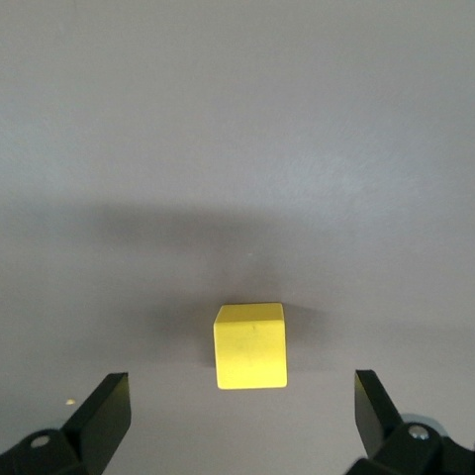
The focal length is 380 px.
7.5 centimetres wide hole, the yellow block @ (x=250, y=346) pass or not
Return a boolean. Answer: true
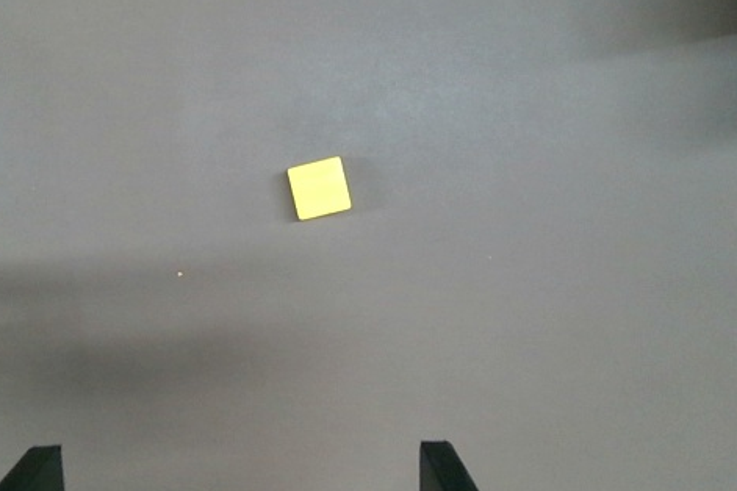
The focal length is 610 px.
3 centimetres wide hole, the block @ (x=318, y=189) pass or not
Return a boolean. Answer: false
